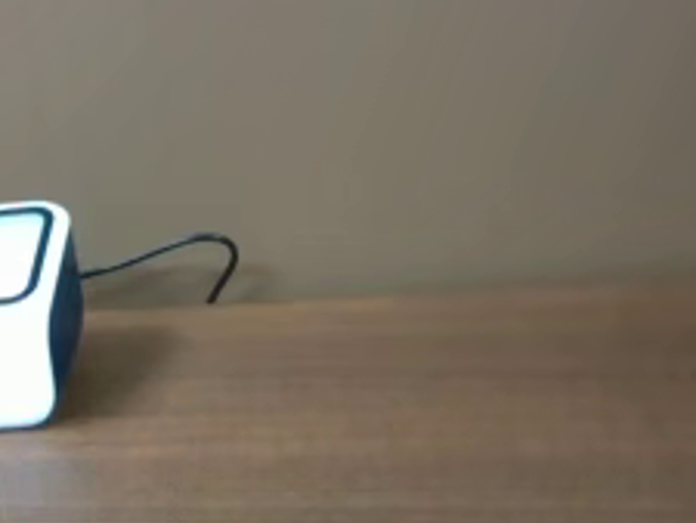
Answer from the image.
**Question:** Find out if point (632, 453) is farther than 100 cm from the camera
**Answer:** no

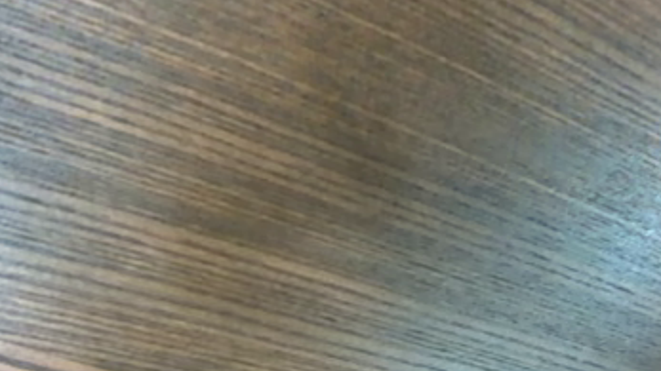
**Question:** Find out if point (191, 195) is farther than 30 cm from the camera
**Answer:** no

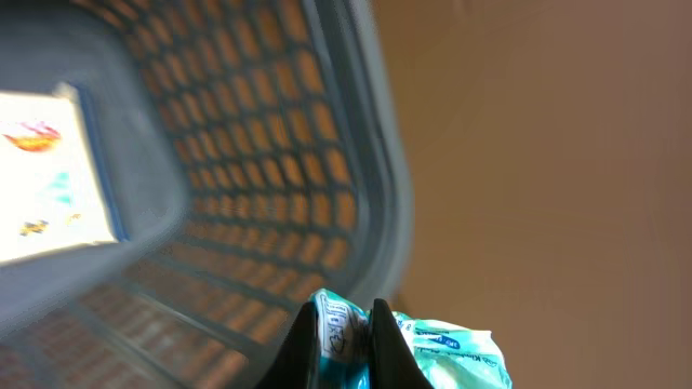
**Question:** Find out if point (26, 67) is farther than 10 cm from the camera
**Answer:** yes

